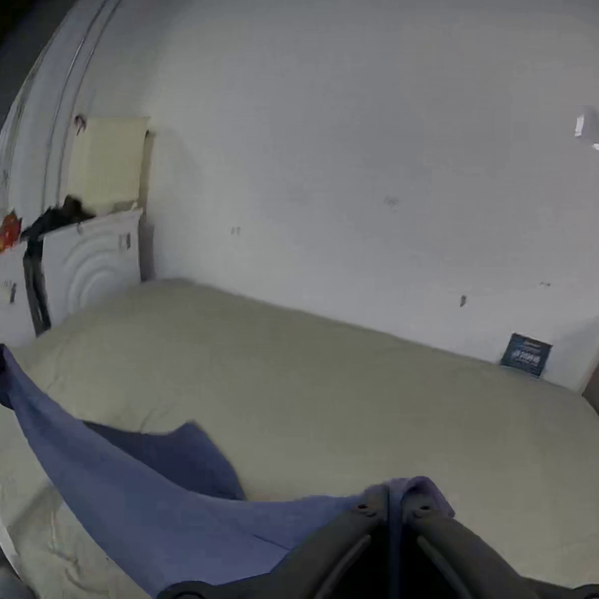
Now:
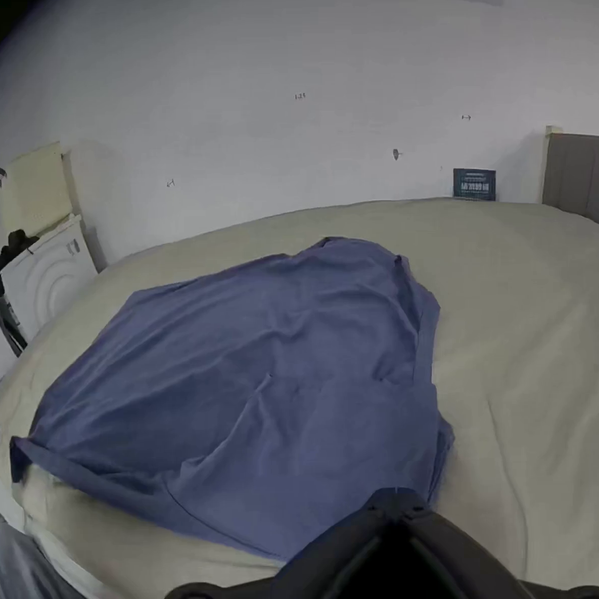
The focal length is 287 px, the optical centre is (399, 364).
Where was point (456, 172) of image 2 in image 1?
[513, 337]
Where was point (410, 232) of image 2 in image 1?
[443, 438]
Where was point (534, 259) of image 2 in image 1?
[539, 524]
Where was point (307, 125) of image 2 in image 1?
[386, 240]
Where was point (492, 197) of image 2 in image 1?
[538, 373]
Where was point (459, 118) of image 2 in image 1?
[536, 283]
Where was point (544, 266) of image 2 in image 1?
[544, 536]
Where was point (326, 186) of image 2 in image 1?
[385, 309]
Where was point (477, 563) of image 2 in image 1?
on the gripper
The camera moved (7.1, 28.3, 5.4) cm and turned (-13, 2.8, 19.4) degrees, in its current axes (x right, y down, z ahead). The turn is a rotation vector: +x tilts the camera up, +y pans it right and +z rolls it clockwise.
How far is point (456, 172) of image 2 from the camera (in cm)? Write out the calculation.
Same point in image 1: (513, 337)
Lens distortion: too large to triangulate
Estimated depth ≈ 94.2 cm
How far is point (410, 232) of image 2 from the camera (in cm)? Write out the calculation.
Same point in image 1: (443, 438)
Lens distortion: too large to triangulate
Estimated depth ≈ 60.0 cm
